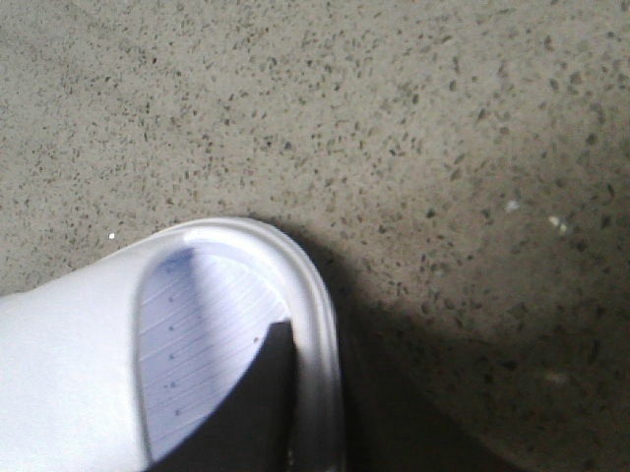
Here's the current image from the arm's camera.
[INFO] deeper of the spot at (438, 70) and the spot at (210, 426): the spot at (438, 70)
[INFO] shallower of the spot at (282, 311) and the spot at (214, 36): the spot at (282, 311)
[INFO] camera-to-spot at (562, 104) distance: 11.5 cm
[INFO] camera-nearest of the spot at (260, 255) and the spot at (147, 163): the spot at (260, 255)
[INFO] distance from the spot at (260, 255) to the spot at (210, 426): 5.3 cm
